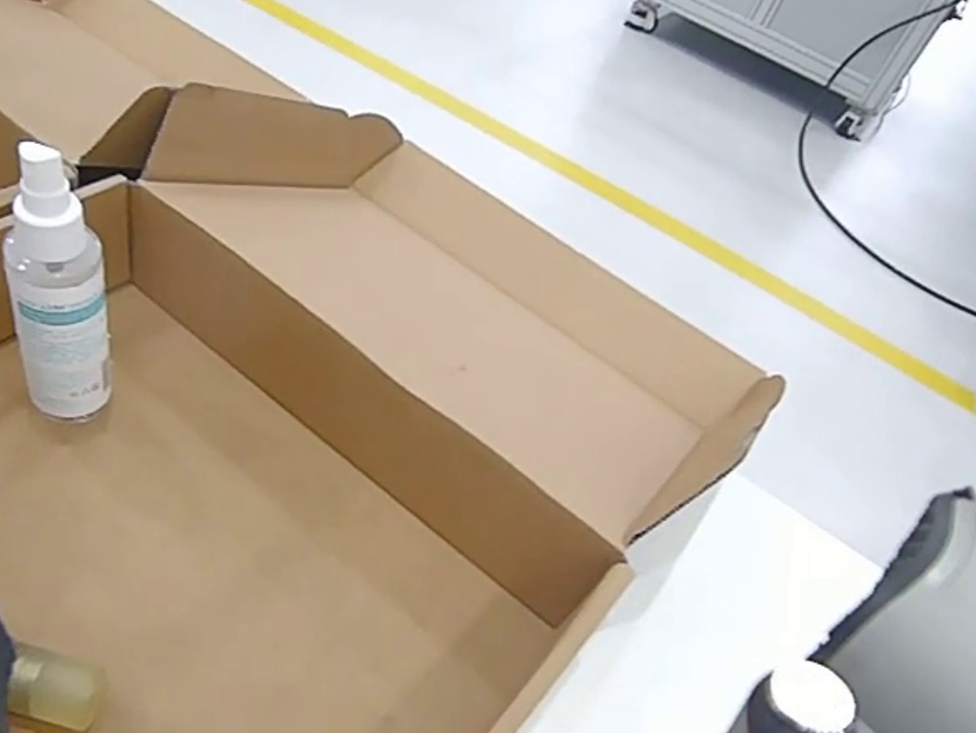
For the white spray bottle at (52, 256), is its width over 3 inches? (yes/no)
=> no
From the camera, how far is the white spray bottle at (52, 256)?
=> 12.9 inches
